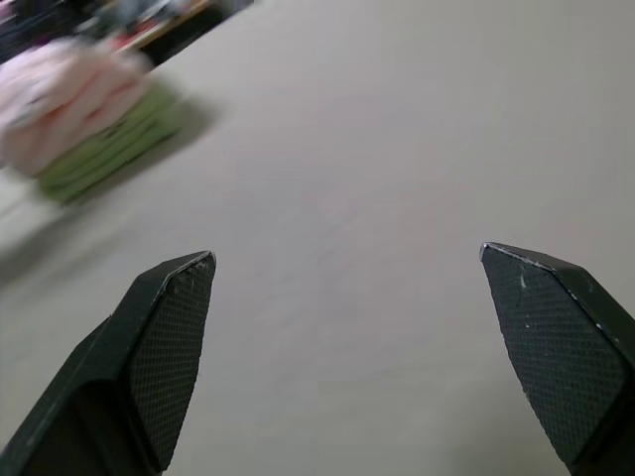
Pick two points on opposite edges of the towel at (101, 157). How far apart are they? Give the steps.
Real size ≈ 15.8 cm
Edges: (51, 197), (175, 99)
Apparent size = √((175 - 51)² + (197 - 99)²) = 158 px
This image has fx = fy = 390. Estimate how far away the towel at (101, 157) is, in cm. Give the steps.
Distance from the camera = focal length · real size / apparent size = 390 · 15.8 / 158 = 39.0 cm
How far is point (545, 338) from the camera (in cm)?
7.5
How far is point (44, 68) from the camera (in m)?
0.345
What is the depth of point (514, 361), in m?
0.086
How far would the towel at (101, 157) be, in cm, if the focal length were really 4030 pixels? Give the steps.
Distance from the camera = focal length · real size / apparent size = 4030 · 15.8 / 158 = 403.0 cm
